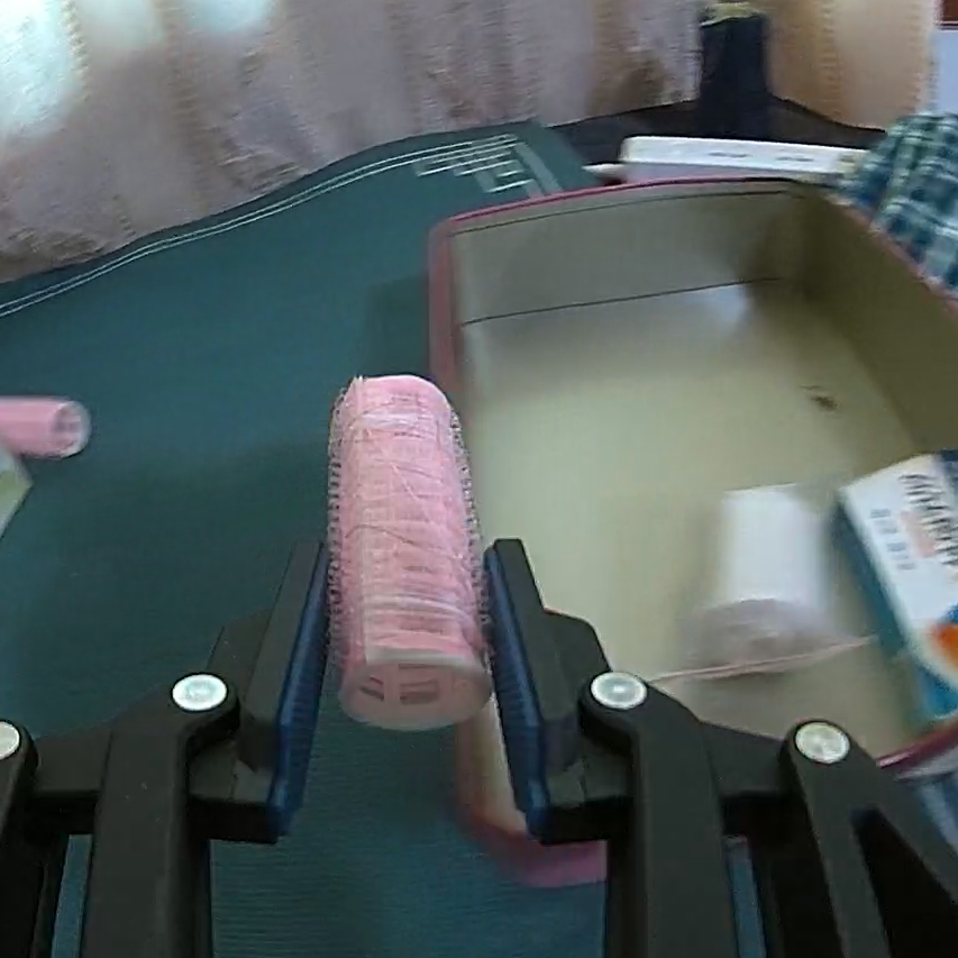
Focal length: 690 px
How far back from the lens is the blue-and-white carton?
The blue-and-white carton sits about 5.8 in away.

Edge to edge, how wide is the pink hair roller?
Somewhere near 1.0 in.

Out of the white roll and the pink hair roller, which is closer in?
The pink hair roller is closest.

